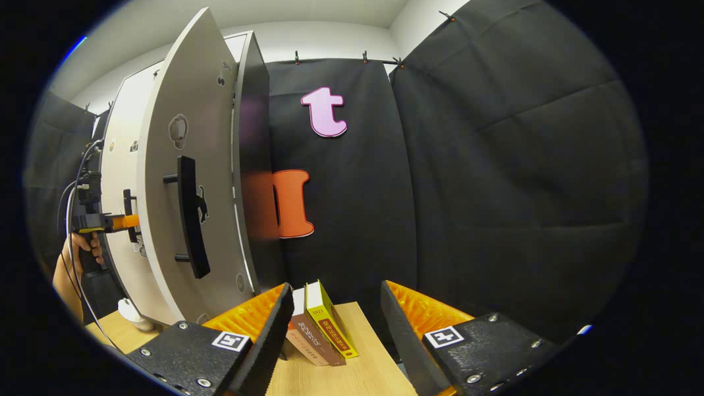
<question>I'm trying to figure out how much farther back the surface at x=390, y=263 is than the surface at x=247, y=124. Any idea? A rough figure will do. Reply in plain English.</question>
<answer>Measured from the camera, the surface at x=390, y=263 sits behind the surface at x=247, y=124 by 46 centimetres.</answer>
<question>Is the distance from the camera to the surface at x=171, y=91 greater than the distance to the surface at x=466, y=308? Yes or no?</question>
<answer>No.</answer>
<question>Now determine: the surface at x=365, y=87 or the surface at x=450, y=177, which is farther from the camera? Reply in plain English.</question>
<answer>When the surface at x=365, y=87 and the surface at x=450, y=177 are compared by camera distance, the farther is the surface at x=365, y=87.</answer>
